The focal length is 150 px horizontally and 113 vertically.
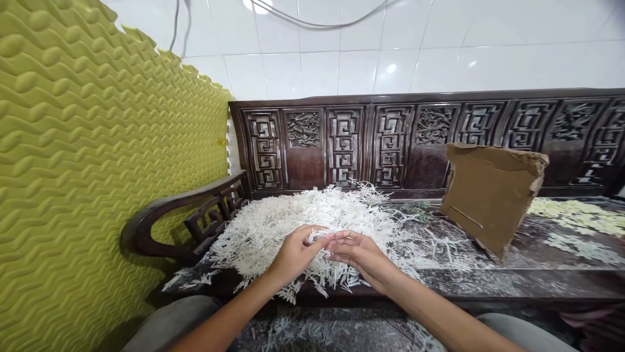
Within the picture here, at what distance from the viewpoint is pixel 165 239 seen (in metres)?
0.463

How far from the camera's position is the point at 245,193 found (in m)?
0.809

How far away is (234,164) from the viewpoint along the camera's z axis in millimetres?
876

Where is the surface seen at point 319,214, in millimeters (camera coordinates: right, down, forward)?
(25, 193, 583)

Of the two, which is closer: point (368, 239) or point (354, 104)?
point (368, 239)

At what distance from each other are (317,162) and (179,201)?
0.536 metres

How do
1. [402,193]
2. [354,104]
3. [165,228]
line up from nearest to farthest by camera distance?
[165,228], [354,104], [402,193]

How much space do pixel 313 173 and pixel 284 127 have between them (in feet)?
1.029

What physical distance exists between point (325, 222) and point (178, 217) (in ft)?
1.634

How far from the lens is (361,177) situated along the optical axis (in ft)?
2.527

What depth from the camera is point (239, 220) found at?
620mm

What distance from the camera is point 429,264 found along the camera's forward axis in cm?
42.1

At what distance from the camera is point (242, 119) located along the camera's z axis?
700mm

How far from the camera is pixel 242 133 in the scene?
72.4 cm

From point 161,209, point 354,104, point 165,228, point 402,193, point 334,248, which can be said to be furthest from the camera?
point 402,193

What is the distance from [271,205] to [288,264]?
482 mm

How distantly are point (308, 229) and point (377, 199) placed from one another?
1.686 ft

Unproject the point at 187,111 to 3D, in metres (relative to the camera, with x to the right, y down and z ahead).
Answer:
(-0.346, -0.234, 0.423)

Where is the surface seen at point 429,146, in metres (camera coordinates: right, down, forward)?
(0.551, -0.181, 0.729)

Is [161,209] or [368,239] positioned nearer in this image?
[368,239]

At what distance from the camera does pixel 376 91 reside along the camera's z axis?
6.171 feet

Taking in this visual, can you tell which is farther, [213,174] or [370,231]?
[213,174]

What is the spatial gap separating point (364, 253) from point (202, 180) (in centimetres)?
67.1
